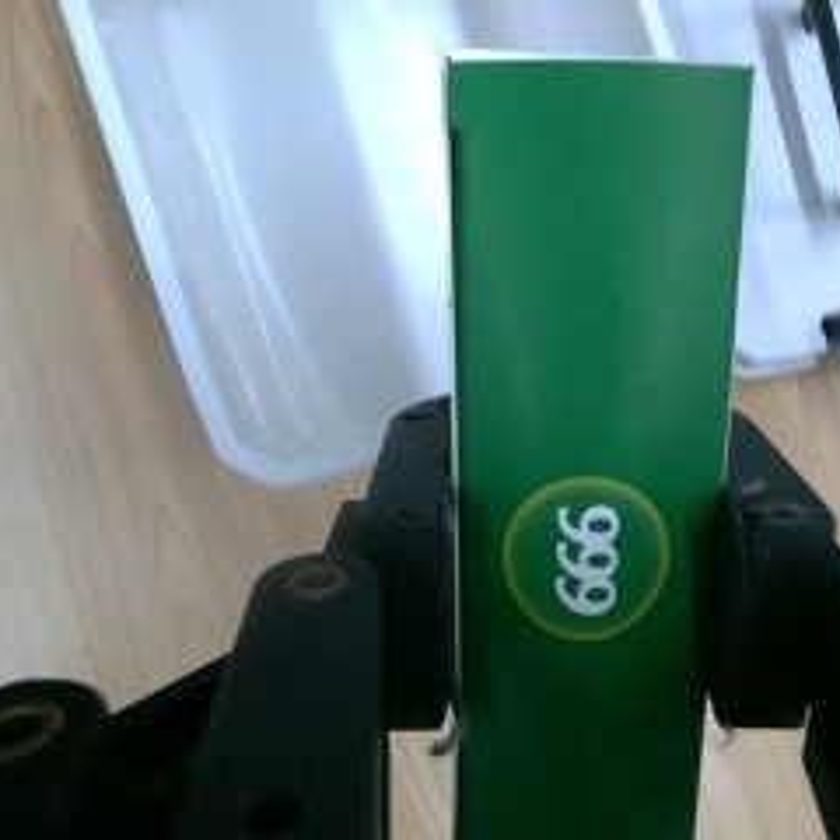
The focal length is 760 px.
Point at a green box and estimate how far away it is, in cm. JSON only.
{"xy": [600, 145], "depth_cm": 7.3}
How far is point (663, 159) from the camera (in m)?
0.07
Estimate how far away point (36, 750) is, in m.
0.05
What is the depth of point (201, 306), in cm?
33.8
